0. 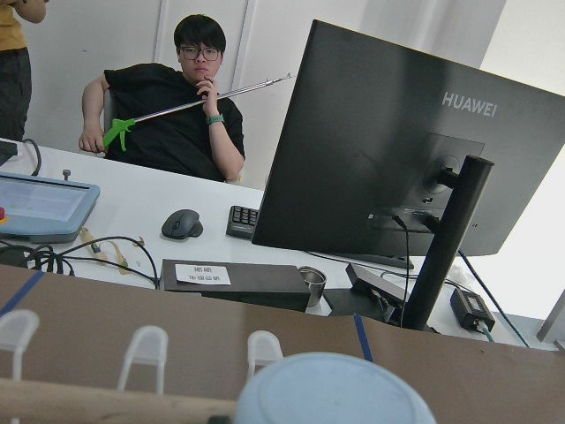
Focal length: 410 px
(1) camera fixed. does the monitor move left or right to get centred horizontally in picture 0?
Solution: left
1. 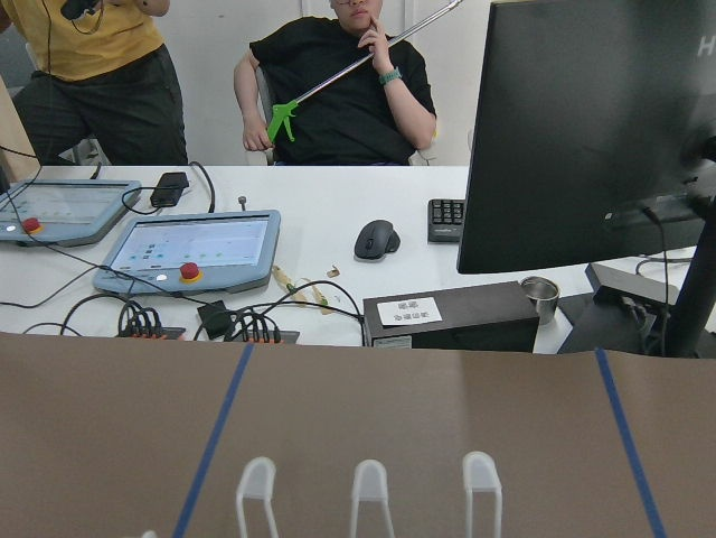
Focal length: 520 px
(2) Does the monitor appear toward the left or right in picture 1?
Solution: right
